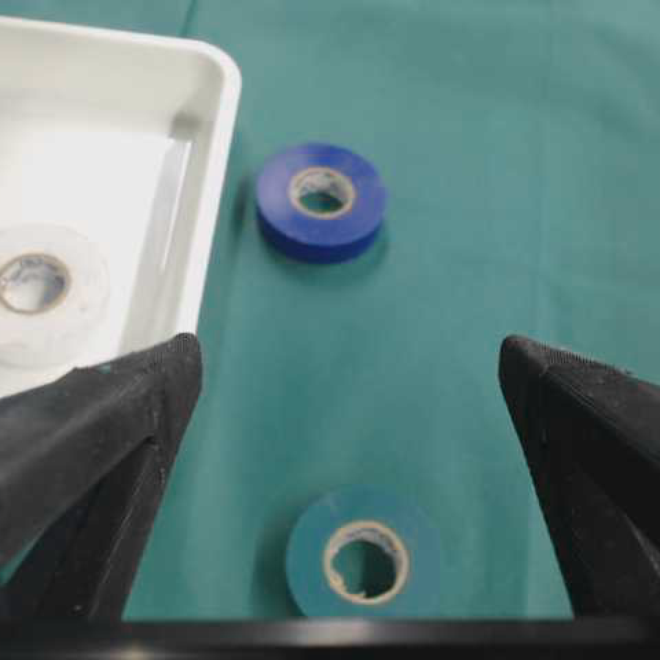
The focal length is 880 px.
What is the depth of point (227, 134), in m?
0.480
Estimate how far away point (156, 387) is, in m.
0.141
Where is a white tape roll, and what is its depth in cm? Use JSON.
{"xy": [32, 288], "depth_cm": 45.7}
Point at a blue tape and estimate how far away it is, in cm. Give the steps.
Location: (329, 237)
Edge pixels: (257, 202), (385, 202)
Size in pixels = 385 − 257 = 128 px
Real size ≈ 7.2 cm
Distance = focal length × real size ÷ size in pixels = 880 × 7.2 ÷ 128 = 49.5 cm
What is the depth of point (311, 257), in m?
0.488
